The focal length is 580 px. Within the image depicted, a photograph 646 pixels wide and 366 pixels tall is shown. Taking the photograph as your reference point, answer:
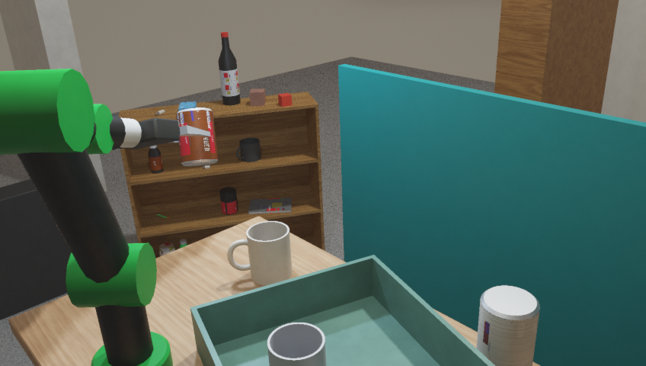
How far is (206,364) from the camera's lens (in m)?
0.791

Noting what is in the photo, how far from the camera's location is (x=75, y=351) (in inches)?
34.16

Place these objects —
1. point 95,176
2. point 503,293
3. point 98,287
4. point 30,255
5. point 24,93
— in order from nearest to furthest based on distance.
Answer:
point 24,93 → point 95,176 → point 98,287 → point 503,293 → point 30,255

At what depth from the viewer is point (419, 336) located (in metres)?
0.843

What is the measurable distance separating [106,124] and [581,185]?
78.2 cm

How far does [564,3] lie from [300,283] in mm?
1674

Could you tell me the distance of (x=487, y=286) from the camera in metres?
1.170

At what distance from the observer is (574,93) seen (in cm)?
231.8

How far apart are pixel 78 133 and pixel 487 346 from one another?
21.95 inches

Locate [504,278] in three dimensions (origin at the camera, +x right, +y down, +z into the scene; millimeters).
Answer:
(352, 185, 1131)

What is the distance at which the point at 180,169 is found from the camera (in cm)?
252.2

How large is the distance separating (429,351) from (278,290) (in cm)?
23.6

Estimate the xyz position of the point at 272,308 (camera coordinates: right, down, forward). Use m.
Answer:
(-0.077, 0.190, 0.884)

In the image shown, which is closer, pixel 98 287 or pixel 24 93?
pixel 24 93

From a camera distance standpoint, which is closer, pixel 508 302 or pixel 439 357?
pixel 508 302

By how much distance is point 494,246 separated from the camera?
112.6 cm

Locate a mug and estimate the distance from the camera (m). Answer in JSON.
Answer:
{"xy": [266, 254], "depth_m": 0.983}

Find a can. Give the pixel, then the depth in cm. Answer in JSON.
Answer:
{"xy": [507, 325], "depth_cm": 73.2}

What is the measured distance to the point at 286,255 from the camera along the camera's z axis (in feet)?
3.287
